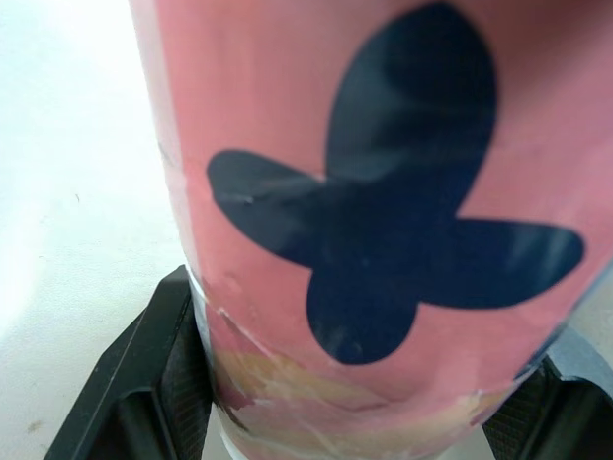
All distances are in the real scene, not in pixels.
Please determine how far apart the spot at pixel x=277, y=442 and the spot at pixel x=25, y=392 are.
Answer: 7.6 cm
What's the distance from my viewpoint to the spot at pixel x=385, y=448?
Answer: 6.2 cm
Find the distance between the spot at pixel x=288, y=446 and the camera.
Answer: 6.5 cm
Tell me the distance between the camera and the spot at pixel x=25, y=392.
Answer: 10.0 cm
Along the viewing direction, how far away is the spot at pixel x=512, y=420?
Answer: 6.8 cm
